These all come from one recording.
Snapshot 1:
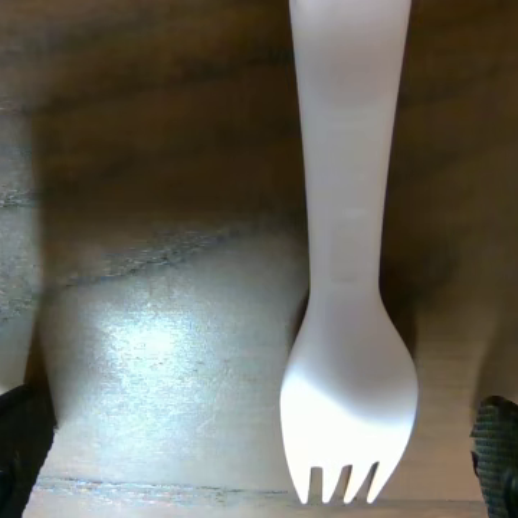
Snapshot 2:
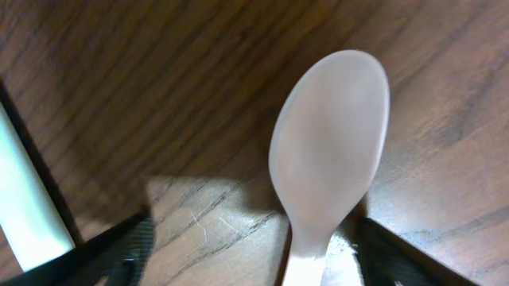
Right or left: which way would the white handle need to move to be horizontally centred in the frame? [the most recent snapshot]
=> Right.
